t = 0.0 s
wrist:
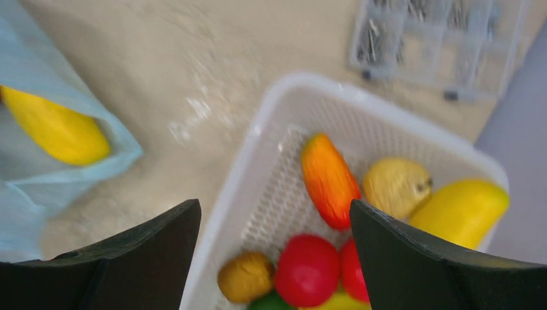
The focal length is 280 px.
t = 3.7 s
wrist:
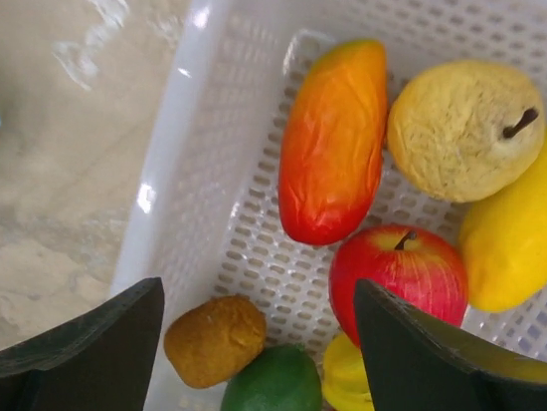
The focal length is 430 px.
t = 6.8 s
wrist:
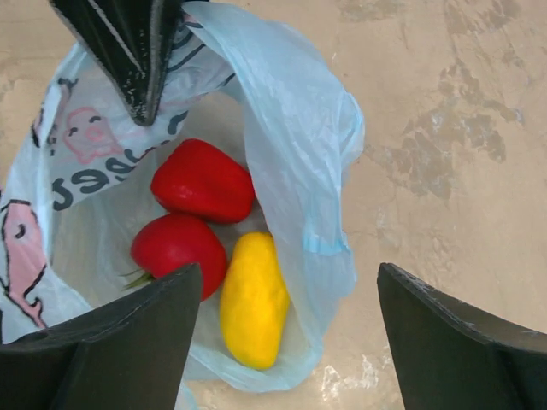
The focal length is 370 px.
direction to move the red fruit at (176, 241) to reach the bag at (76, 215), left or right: left
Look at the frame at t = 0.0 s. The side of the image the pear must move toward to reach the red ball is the left.
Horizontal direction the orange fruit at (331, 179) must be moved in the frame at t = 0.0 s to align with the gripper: left.
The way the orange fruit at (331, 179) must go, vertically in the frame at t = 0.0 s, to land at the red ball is down.
